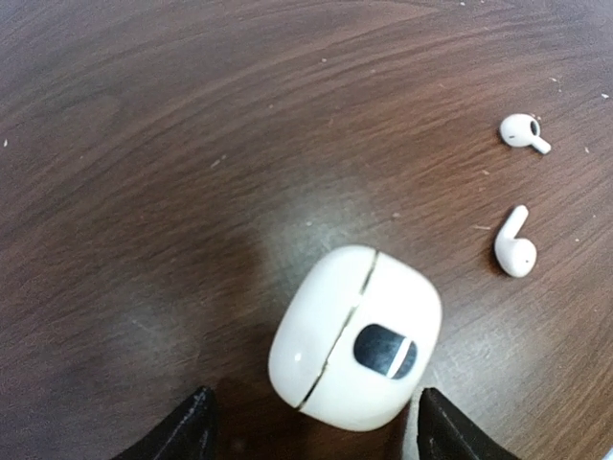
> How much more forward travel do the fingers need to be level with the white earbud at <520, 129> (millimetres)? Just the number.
65
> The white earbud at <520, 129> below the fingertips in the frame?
no
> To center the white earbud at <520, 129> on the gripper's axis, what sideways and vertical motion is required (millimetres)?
right: 89 / up: 83
